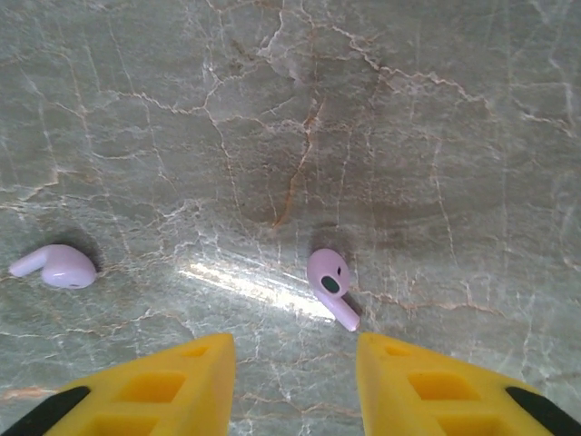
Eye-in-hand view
Rotate the picture so its right edge becomes the top. Is the lilac earbud at <328, 272> now above or below the tiny pale earbud at <67, 268>?
above
Splitting the image with a vertical line between the lilac earbud at <328, 272> and the tiny pale earbud at <67, 268>, is the lilac earbud at <328, 272> in the right or left part?
right
